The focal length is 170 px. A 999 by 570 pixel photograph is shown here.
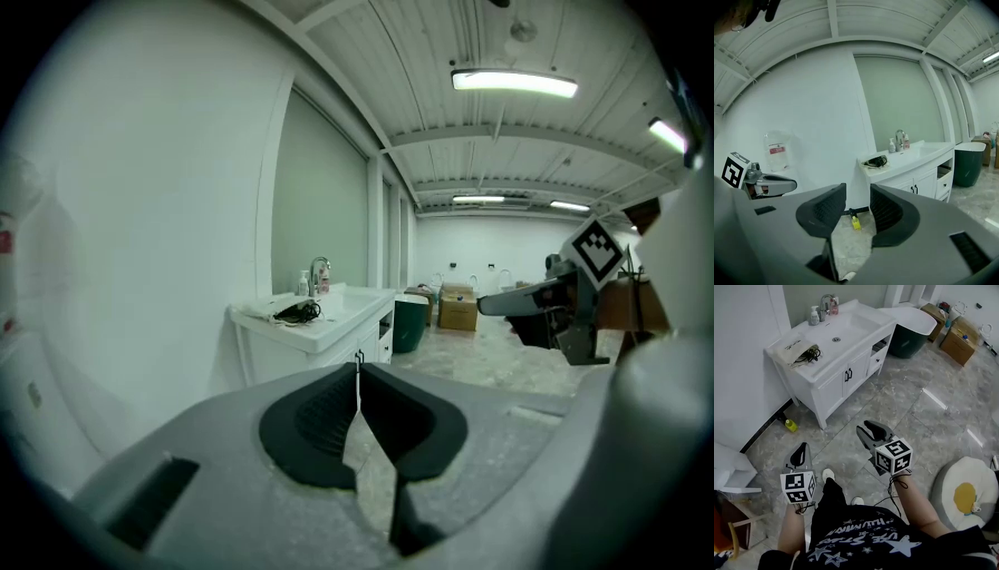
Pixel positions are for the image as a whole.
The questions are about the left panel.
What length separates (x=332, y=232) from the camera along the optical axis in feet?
5.306

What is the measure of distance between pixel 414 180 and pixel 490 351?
388.3 centimetres

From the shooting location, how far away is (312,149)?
1251 mm

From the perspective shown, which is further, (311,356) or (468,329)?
(468,329)

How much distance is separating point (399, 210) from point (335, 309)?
2877 millimetres

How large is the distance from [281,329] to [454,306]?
269.6cm

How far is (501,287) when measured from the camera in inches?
162.66

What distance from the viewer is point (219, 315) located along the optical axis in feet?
2.020

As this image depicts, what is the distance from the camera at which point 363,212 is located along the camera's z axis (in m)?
2.222

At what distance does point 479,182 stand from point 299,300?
4.330m

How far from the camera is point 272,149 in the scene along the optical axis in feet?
2.476

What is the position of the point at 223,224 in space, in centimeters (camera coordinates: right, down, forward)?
(-59.4, -25.8, 60.4)

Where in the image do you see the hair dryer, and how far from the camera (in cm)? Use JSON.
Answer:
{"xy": [296, 312], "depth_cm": 63.7}

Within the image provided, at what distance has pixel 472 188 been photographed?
321.3 cm

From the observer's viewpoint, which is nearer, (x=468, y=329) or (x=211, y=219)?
(x=211, y=219)

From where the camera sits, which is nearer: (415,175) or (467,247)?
(415,175)

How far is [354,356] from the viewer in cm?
75.4

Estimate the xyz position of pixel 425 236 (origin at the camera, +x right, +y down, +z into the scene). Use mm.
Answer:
(2185, -1487, 5100)
